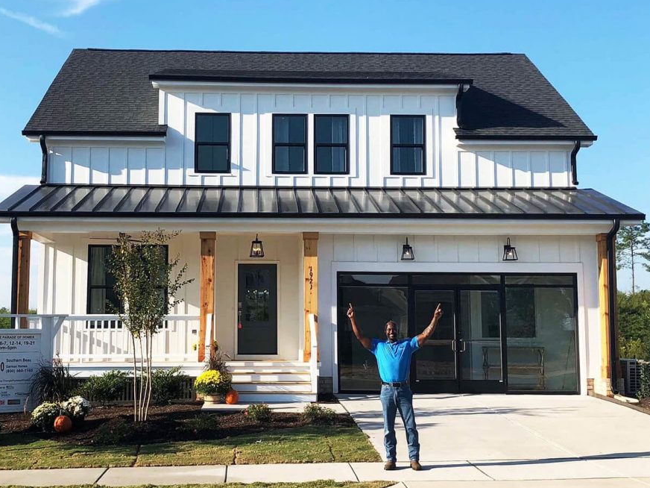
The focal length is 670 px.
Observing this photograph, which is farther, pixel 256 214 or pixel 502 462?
pixel 256 214

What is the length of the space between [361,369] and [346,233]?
9.55 ft

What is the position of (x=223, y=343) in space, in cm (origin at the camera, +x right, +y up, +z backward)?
(-235, -231, -1540)

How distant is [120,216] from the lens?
13.3 metres

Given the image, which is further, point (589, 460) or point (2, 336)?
point (2, 336)

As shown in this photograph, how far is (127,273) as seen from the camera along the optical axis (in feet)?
33.7

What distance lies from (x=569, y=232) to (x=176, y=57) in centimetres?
1173

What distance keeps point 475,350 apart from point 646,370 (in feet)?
10.6

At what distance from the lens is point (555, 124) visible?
55.7ft

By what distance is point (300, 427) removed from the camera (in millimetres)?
10412

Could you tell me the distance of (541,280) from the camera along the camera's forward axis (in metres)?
14.8

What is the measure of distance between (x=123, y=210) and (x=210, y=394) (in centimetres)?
418

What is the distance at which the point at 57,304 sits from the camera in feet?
48.1

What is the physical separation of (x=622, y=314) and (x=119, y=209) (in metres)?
18.4

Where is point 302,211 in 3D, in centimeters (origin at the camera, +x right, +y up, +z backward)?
(-48, 68, -1389)

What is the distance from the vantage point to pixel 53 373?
1186cm

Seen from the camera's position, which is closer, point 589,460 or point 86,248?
point 589,460

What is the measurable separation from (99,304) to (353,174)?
668cm

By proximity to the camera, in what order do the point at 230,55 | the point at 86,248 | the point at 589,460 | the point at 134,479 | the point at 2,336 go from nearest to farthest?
the point at 134,479 → the point at 589,460 → the point at 2,336 → the point at 86,248 → the point at 230,55

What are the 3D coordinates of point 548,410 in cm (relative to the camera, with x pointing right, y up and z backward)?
(410, -307, -1266)

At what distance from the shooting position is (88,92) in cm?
1719

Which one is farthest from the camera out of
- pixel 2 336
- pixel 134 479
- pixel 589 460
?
pixel 2 336

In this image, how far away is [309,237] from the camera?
13976 mm
